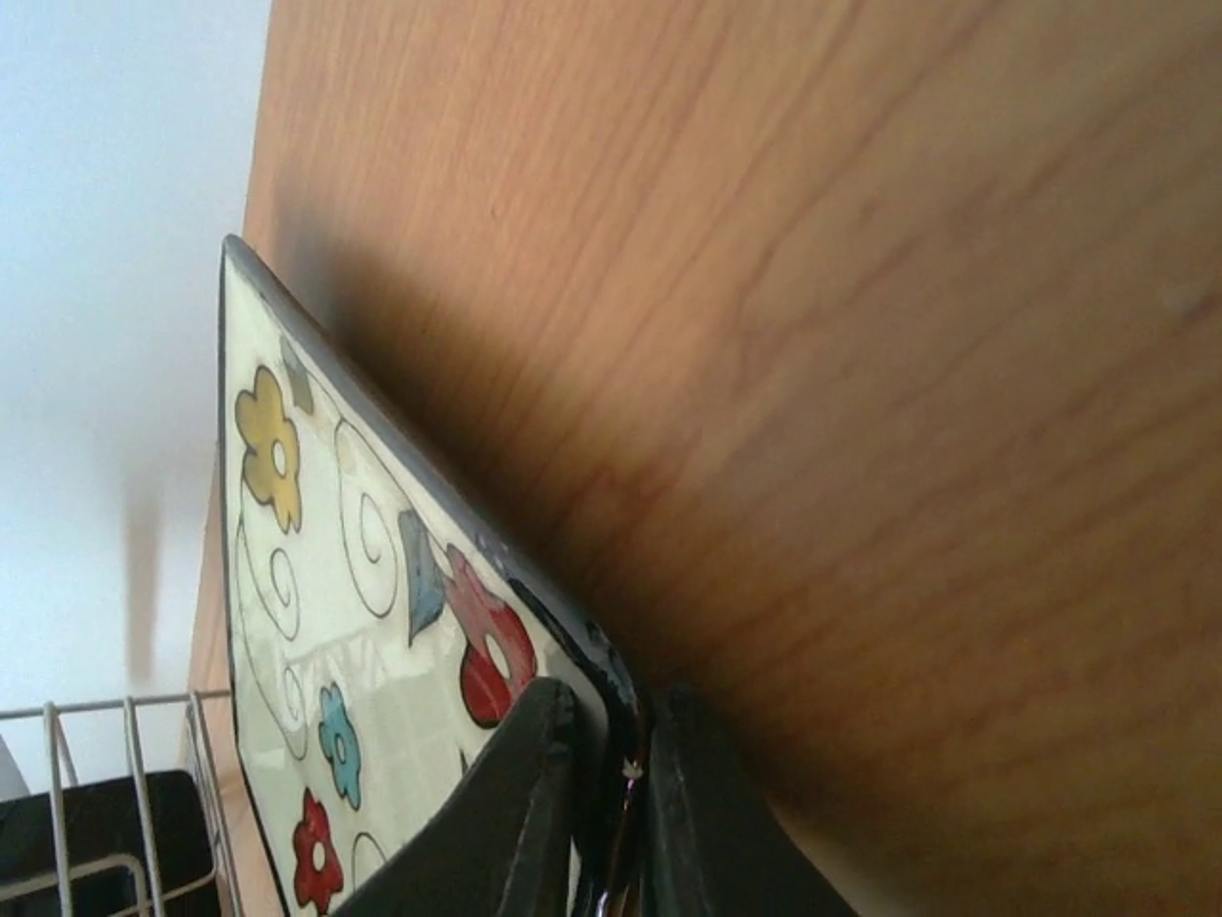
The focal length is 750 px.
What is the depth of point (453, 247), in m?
0.136
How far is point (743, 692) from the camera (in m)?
0.088
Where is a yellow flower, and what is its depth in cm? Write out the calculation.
Pixel: (273, 449)
Edges: (259, 367), (279, 527)
Apparent span = √((279 - 259)² + (527 - 367)²) = 161 px
Physical span ≈ 4.4 cm
Depth = focal length × physical span / apparent span = 750 × 4.4 / 161 = 20.5 cm
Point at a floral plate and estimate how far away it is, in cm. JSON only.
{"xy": [392, 629], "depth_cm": 15.2}
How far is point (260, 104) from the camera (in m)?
0.237
